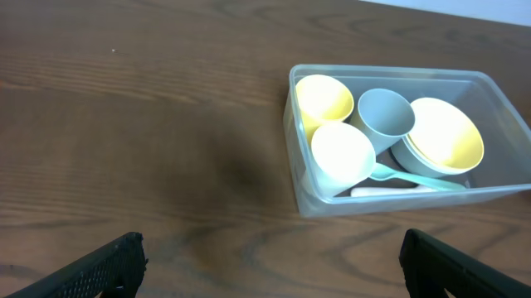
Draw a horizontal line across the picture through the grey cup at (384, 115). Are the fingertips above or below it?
Below.
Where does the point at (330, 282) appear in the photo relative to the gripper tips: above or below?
Below.
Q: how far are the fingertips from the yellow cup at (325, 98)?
About 300 mm.
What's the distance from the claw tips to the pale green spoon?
About 336 mm.
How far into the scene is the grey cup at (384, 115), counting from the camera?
About 372 mm.
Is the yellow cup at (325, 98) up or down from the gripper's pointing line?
Down.
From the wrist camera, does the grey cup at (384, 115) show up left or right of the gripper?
Right.
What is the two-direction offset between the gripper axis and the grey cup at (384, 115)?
162 mm to the right, then 49 mm down.
